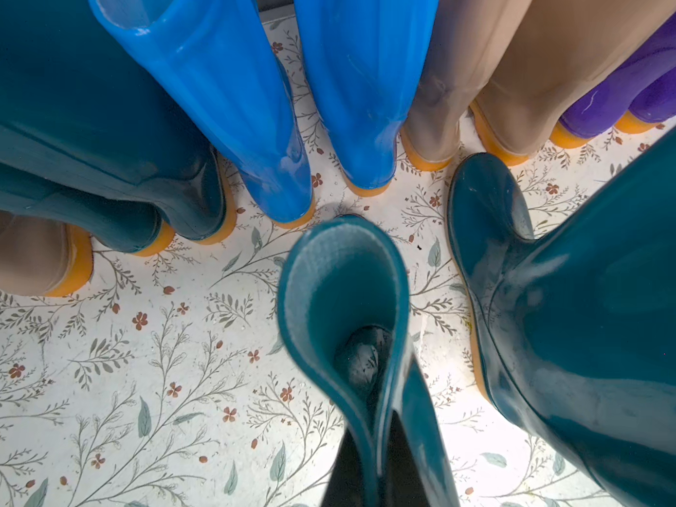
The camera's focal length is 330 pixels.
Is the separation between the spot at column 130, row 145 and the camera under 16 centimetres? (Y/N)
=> N
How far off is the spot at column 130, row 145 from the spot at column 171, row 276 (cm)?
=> ~19.1 centimetres
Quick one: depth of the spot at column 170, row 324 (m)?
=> ~0.368 metres
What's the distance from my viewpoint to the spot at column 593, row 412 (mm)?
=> ~160 millimetres
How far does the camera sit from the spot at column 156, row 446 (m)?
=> ~0.343 metres
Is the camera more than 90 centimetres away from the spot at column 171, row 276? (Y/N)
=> N
